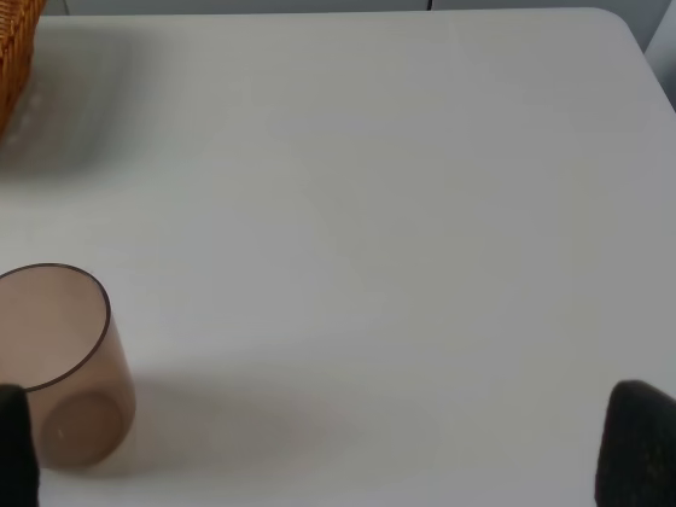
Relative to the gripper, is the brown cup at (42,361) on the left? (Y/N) Y.
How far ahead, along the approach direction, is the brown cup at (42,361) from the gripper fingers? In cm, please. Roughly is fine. 23
